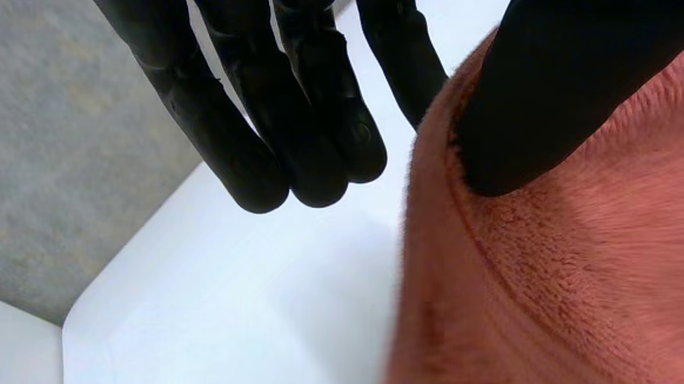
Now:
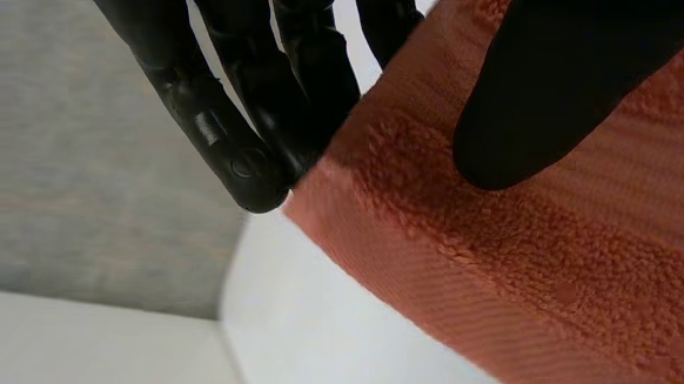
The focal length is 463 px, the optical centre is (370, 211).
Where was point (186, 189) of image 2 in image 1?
[81, 198]
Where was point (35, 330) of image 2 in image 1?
out of view
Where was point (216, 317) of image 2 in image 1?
[60, 323]
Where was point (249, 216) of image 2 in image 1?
[130, 240]
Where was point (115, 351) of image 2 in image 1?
out of view
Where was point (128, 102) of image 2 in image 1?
[60, 110]
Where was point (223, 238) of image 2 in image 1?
[98, 252]
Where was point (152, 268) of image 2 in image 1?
[15, 257]
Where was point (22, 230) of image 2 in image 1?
out of view
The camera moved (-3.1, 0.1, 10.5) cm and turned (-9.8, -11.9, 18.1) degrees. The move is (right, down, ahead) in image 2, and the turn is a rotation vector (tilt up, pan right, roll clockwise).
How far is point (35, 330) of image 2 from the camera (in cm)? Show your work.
Match in image 1: out of view, so can't triangulate
Estimated depth: about 43.0 cm
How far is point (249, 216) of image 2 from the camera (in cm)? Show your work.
Match in image 1: (130, 240)
Lens distortion: small
Without the rotation = (130, 240) rotated by (9.8, 11.9, -18.1) degrees = (248, 215)
Parallax in x = 248 - 249 = -1 px, too small to triangulate
Estimated depth: about 56.7 cm
